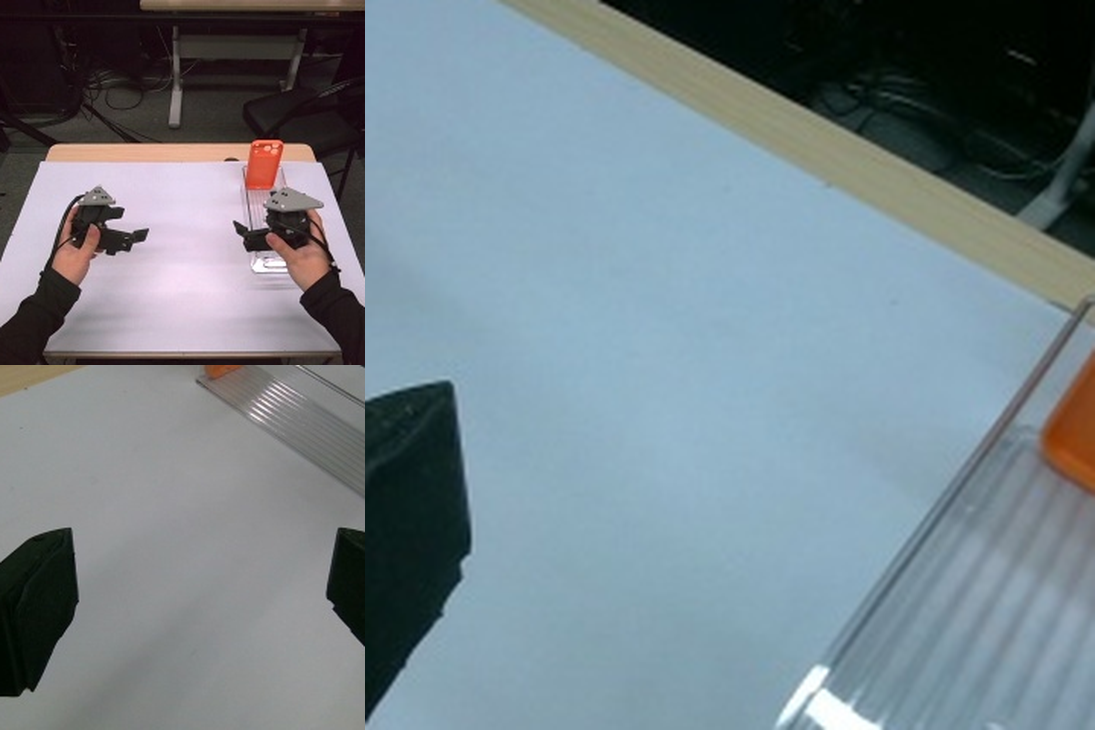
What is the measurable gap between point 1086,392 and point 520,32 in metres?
0.422

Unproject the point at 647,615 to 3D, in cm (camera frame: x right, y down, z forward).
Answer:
(-2.6, 7.9, 23.8)

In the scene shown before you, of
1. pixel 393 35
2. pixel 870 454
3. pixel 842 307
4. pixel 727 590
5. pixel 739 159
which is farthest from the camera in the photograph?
pixel 393 35

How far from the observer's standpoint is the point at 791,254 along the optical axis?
0.374 metres

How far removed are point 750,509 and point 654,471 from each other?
0.038m

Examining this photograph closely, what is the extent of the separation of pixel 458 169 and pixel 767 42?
142.9 centimetres

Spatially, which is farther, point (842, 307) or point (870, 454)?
point (842, 307)

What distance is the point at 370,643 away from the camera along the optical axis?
0.218 feet

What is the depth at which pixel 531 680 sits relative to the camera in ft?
0.725

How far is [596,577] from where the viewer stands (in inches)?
9.65

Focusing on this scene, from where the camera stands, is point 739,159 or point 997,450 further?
point 739,159

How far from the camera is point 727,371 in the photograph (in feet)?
1.031

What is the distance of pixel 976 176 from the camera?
5.598 ft

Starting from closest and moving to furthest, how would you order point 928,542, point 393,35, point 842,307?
point 928,542 < point 842,307 < point 393,35

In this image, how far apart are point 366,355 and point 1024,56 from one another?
182.2cm

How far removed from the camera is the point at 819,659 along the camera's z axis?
0.771 ft

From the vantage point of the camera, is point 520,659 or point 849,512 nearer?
point 520,659

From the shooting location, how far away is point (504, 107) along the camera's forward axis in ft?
1.417

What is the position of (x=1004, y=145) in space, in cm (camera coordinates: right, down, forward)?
(68.5, -54.7, 181.9)

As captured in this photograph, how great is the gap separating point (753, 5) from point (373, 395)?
1.546 meters

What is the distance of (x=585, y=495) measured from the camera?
26.6 cm

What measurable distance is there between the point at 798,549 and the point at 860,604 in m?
0.028

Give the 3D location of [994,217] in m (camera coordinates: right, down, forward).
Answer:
(0.167, -0.093, 0.461)
